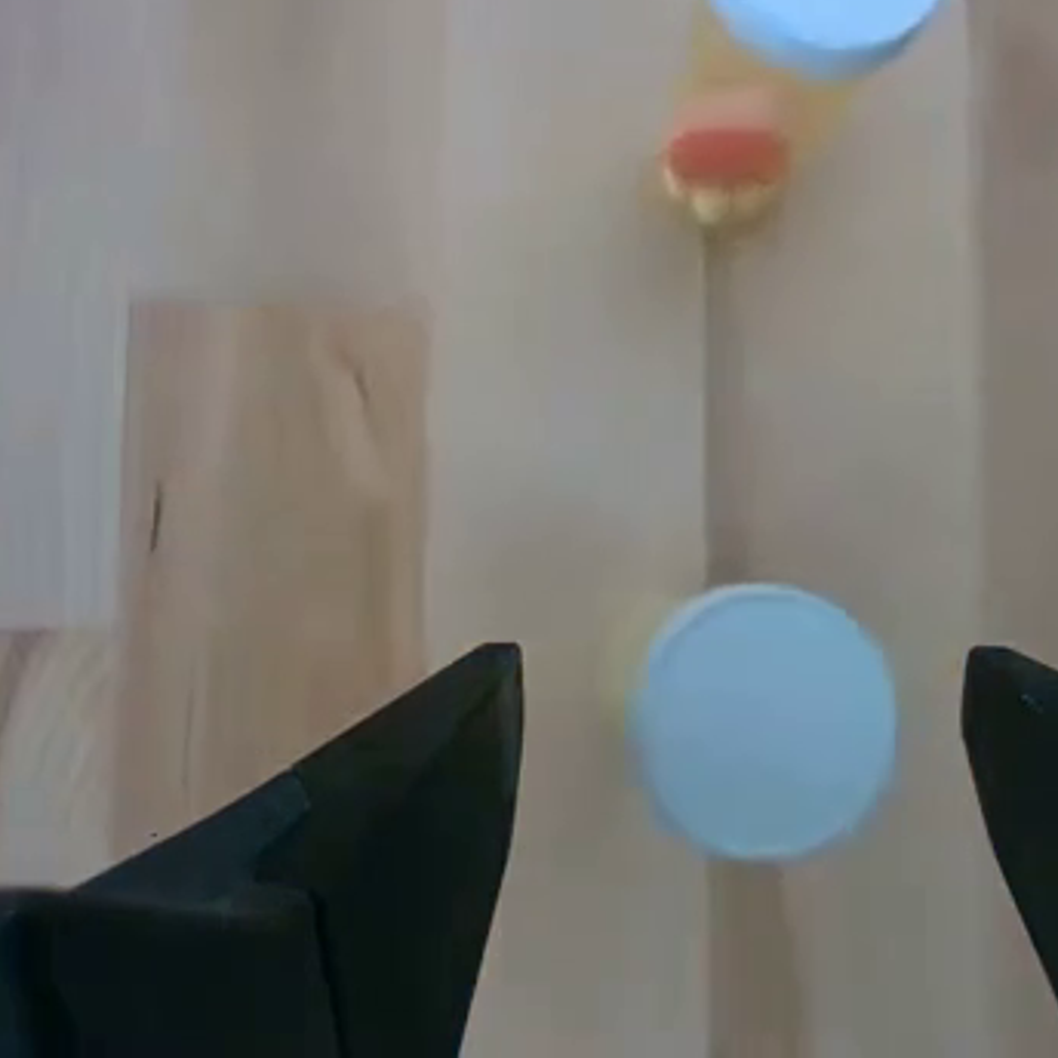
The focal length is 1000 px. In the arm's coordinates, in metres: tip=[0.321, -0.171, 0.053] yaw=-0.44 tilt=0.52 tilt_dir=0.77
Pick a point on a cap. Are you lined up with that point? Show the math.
Cap: at (761, 702)
Going straight down, the gripper lands at: (749, 687)
Offset right in the picture ≈ -0.004 m
Offset up in the picture ≈ -0.001 m
Picture right, in the arm's axes = (cos(yaw), sin(yaw)) = (cos(-0.44), sin(-0.44)) = (0.905, -0.426)
Picture up, in the arm's axes = (-sin(yaw), cos(yaw)) = (0.426, 0.905)
Move = offset right · picture right + offset up · picture up = -0.004 · (0.905, -0.426) + (-0.001) · (0.426, 0.905) = (-0.004, 0.001) m
New position = tip + move = (0.321, -0.171) + (-0.004, 0.001) = (0.317, -0.170) m
Length of the move = √((-0.004)² + 0.001²) = 0.004 m
Lined up (within 0.02 m)? 0.004 < 0.02, so yes
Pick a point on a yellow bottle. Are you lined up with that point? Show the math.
Yellow bottle: at (810, 13)
Going straight down, the gripper lands at: (749, 687)
Offset right in the picture ≈ 0.002 m
Offset up in the picture ≈ 0.067 m
Picture right, in the arm's axes = (cos(yaw), sin(yaw)) = (cos(-0.44), sin(-0.44)) = (0.905, -0.426)
Picture up, in the arm's axes = (-sin(yaw), cos(yaw)) = (0.426, 0.905)
Move = offset right · picture right + offset up · picture up = 0.002 · (0.905, -0.426) + 0.067 · (0.426, 0.905) = (0.030, 0.060) m
New position = tip + move = (0.321, -0.171) + (0.030, 0.060) = (0.351, -0.111) m
Length of the move = √(0.030² + 0.060²) = 0.067 m
Lined up (within 0.02 m)? 0.067 ≥ 0.02, so no
